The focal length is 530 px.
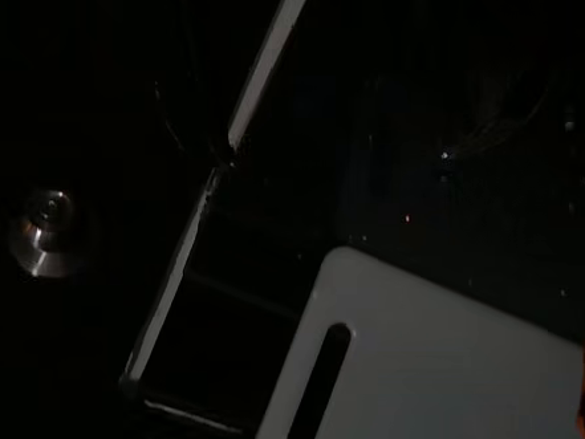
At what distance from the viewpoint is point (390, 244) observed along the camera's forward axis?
1.001 feet

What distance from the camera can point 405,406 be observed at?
1.059 feet

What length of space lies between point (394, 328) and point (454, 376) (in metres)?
0.050

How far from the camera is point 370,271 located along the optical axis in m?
0.316

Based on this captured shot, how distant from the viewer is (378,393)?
32.0cm

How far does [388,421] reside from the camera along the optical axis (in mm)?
322

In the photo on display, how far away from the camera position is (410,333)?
322 mm

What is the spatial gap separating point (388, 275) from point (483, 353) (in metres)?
0.081

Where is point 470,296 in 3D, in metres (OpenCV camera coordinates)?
(0.111, 0.048, 0.328)

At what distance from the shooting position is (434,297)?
1.056 ft

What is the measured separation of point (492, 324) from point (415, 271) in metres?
0.061

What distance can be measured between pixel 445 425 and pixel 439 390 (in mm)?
22

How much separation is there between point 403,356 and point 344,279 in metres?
0.061

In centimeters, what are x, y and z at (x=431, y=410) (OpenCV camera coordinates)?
(8.6, 11.8, 32.5)

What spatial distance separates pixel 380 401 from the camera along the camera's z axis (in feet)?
1.052

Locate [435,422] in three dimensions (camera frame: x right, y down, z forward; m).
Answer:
(0.089, 0.126, 0.326)

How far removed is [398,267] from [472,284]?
0.147ft

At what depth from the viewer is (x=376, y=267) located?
316mm
